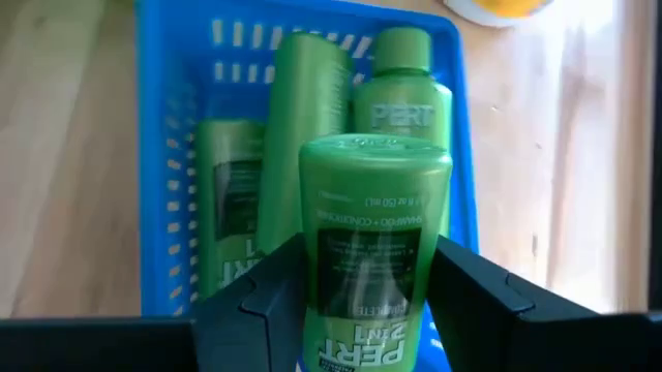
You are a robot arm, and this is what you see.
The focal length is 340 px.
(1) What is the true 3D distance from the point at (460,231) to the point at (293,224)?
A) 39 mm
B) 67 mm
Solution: B
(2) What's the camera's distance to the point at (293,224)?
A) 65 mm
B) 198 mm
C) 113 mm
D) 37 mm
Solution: C
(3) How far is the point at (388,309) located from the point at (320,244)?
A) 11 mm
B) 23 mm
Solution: B
